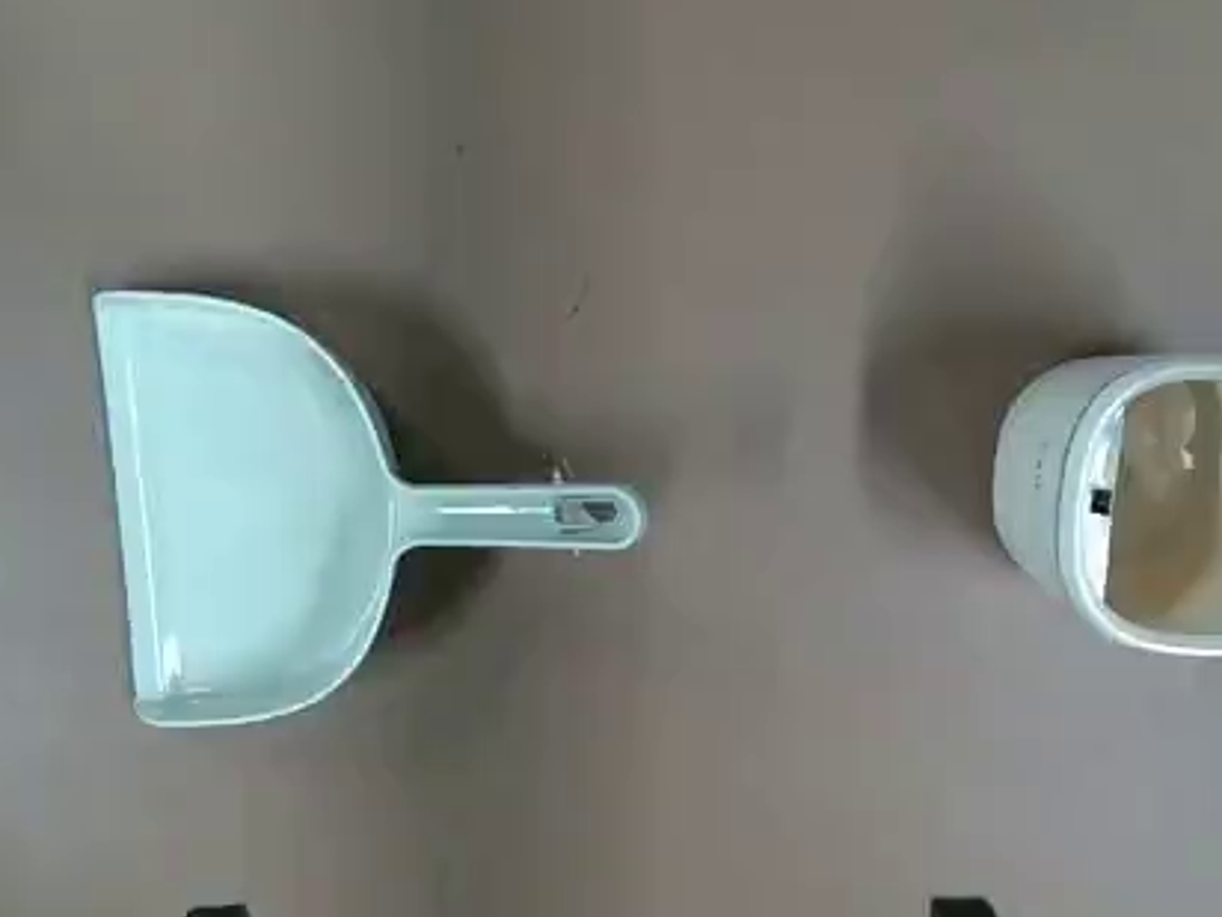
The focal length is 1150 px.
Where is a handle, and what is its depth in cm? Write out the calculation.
Pixel: (532, 517)
Edges: (401, 517), (645, 517)
Span in pixels = 645 - 401 = 244 px
True span ~ 12.2 cm
Distance = focal length * true span / span in pixels = 1150 * 12.2 / 244 = 57.5 cm
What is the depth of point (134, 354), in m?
0.609
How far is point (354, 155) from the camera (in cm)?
59.7
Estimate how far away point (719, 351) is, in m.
0.613
